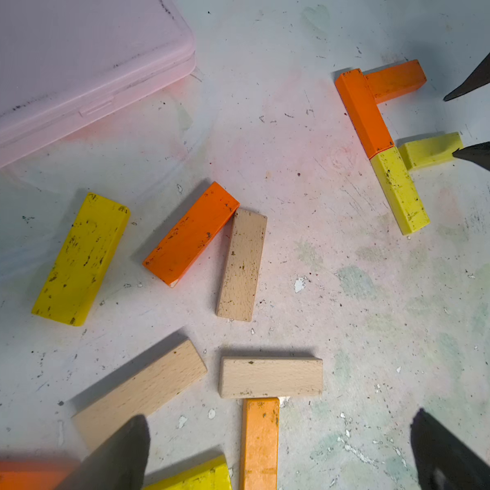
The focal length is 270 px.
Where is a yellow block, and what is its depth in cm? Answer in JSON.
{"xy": [63, 303], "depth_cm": 19.1}
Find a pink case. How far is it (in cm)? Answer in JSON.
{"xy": [12, 72], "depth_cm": 18.5}
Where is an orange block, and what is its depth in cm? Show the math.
Position in the image: (170, 261)
Opposite edges: (156, 276), (228, 193)
Size in the image = sqrt((228 - 156)^2 + (276 - 193)^2) = 110 px
Actual size: about 8.5 cm
Distance from the camera = focal length * actual size / size in the image = 270 * 8.5 / 110 = 20.9 cm
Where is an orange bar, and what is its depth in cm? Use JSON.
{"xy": [395, 80], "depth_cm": 31.4}
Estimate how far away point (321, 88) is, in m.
0.298
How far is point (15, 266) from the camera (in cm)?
19.7
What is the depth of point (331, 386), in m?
0.260
